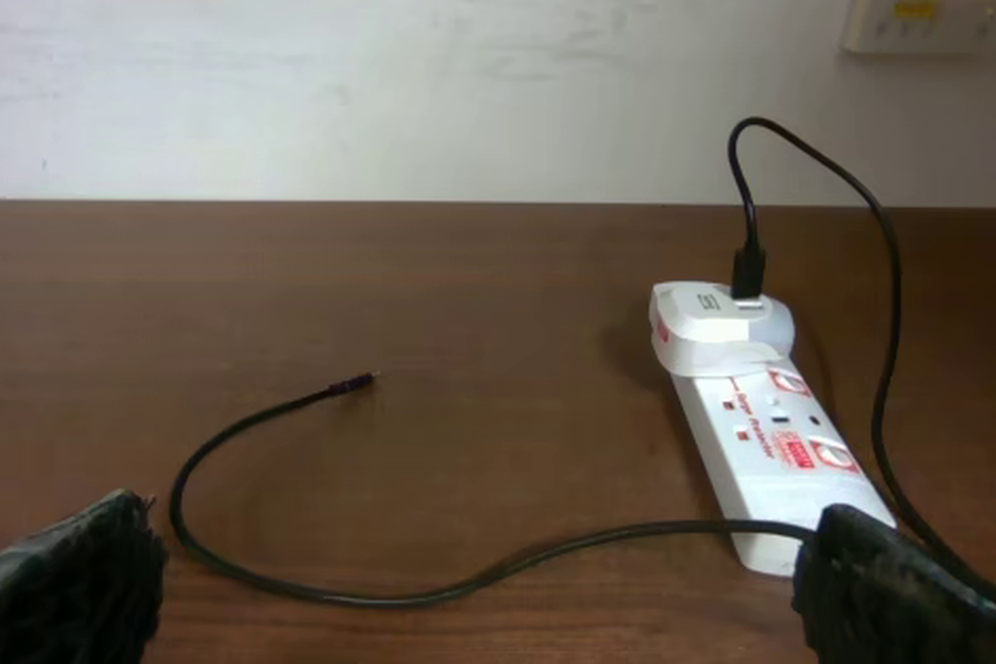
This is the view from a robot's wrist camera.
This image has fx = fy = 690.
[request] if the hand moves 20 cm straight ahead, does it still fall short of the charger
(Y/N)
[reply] Y.
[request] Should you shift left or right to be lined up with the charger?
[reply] right
